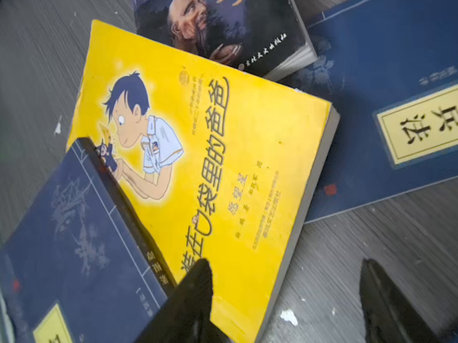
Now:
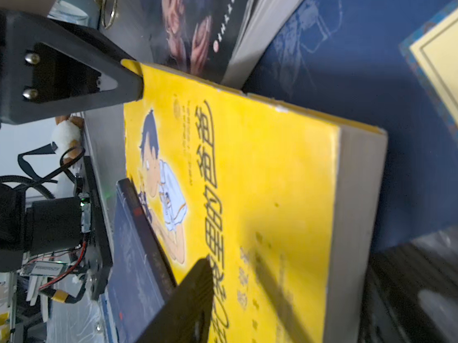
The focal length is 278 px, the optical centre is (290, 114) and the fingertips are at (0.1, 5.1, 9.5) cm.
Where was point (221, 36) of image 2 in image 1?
[250, 63]
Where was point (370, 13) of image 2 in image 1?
[359, 90]
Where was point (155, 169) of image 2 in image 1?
[137, 123]
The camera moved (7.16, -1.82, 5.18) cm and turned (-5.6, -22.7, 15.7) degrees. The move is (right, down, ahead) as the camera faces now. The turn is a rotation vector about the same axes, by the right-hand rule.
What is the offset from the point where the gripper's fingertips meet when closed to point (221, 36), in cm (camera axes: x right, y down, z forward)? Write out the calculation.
In image 1: (250, 63)
Lens distortion: small
With the camera's turn undone = (250, 63) rotated by (5.6, 22.7, -15.7) degrees = (344, 31)
Disparity in x = 344 − 221 = 123 px
Pixels from centre = 344 − 290 = 54 px
Depth = (focal length × move right − pixels from centre × move ahead) ÷ disparity = (278 × 7.16 − 54 × 5.18) ÷ 123 = (1990.48 − 279.72) ÷ 123 = 1710.76 ÷ 123 = 13.9 cm
Right of the camera ≈ -3.5 cm
Down from the camera ≈ -3.6 cm
Offset = (right, down, depth) − fingertips = (-3.5, -3.6, 13.9) − (0.1, 5.1, 9.5) = (-3.6, -8.7, 4.4) cm
If I closed now, would that point be between the fingertips? no
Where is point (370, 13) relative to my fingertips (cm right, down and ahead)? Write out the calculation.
In image 1: (359, 90)
Lens distortion: small
With the camera's turn undone = (359, 90) rotated by (5.6, 22.7, -15.7) degrees = (481, 15)
Disparity in x = 481 − 370 = 111 px
Pixels from centre = 481 − 290 = 191 px
Depth = (focal length × move right − pixels from centre × move ahead) ÷ disparity = (278 × 7.16 − 191 × 5.18) ÷ 111 = (1990.48 − 989.38) ÷ 111 = 1001.1 ÷ 111 = 9.0 cm
Right of the camera ≈ 2.6 cm
Down from the camera ≈ -3.1 cm
Offset = (right, down, depth) − fingertips = (2.6, -3.1, 9.0) − (0.1, 5.1, 9.5) = (2.5, -8.2, -0.5) cm
If I closed now, would that point be between the fingertips? no
